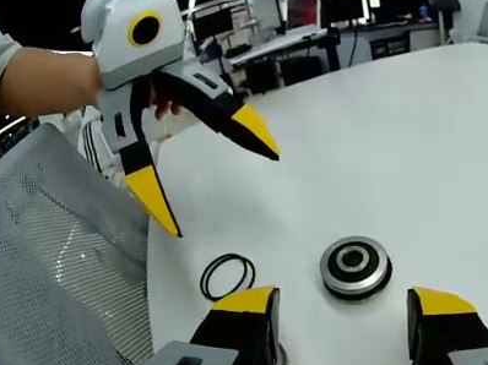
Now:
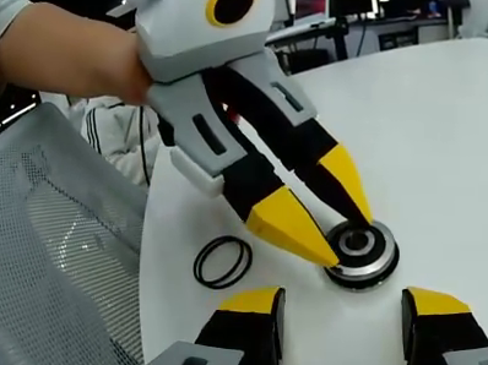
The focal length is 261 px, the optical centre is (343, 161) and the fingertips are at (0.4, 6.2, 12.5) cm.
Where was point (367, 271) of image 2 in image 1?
[363, 285]
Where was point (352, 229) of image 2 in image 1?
[348, 247]
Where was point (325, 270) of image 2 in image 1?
[324, 284]
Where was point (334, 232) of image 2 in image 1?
[331, 250]
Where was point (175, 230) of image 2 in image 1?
[179, 247]
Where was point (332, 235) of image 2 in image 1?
[330, 253]
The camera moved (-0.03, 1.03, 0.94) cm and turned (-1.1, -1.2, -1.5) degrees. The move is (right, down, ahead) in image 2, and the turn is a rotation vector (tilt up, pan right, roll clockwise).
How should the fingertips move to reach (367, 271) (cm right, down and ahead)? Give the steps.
Match in image 1: (363, 285)
Lens distortion: too large to triangulate
Depth ≈ 12.1 cm
Right of the camera ≈ 1.2 cm
Down from the camera ≈ 5.5 cm
From the fingertips = (right, down, depth) - fingertips = (1.2, 5.5, 12.1) - (0.4, 6.2, 12.5) = (0.8, -0.7, -0.4) cm
Would the fingertips close on that exact spot? yes
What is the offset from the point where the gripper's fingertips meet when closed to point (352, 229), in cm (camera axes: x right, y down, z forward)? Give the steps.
Match in image 1: (348, 247)
Lens distortion: too large to triangulate
Depth ≈ 14.3 cm
Right of the camera = (x - centre x) * depth / focal length = (352 - 343) * 14.3 / 261 = 0.5 cm
Down from the camera = (y - centre y) * depth / focal length = (229 - 161) * 14.3 / 261 = 3.7 cm
From the fingertips = (right, down, depth) - fingertips = (0.5, 3.7, 14.3) - (0.4, 6.2, 12.5) = (0.1, -2.5, 1.8) cm
Would the fingertips close on that exact spot? no
